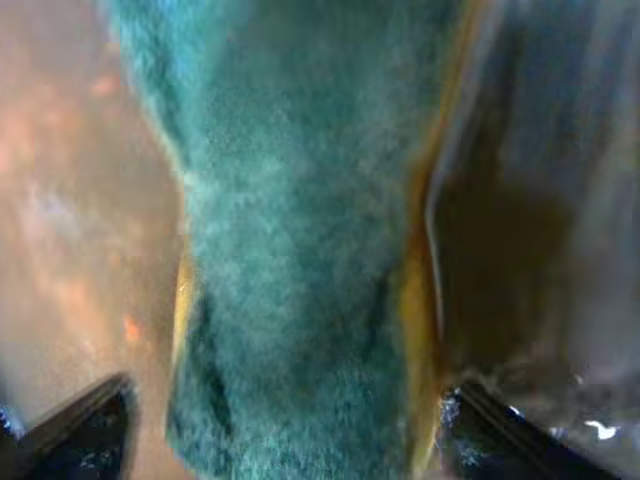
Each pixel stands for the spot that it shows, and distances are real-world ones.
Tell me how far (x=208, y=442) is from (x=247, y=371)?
0.018m

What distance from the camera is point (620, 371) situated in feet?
0.292

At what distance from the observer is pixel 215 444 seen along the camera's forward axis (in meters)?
0.089

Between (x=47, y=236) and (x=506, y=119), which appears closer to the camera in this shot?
(x=506, y=119)

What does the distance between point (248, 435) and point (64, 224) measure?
0.064m

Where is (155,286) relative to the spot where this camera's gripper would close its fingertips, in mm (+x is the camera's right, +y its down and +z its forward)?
(-32, -23, 6)

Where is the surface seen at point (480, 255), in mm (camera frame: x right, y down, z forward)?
(31, 3, 85)

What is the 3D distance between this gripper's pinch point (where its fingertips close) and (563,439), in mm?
61

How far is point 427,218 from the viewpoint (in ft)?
0.284

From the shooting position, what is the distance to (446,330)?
9.3 centimetres

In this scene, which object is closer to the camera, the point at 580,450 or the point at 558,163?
the point at 558,163

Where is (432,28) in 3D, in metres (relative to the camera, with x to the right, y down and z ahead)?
(0.018, -0.035, 0.072)

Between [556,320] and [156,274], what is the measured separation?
8.5 cm

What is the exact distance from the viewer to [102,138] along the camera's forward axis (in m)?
0.088

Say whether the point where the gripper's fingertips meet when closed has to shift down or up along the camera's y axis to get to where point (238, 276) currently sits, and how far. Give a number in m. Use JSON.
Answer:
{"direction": "up", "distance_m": 0.027}

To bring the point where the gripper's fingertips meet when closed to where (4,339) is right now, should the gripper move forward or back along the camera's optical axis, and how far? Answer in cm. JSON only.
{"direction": "forward", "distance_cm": 2.0}

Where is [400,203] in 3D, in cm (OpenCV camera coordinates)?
(1.5, -0.7, 8.3)

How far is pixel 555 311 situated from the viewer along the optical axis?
0.087 meters

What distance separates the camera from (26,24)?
3.19 inches

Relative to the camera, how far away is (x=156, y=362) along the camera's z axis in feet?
0.359

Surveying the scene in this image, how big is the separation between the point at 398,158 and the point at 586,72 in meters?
0.031

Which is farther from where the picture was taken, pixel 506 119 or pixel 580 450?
pixel 580 450

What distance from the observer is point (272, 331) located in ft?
0.278
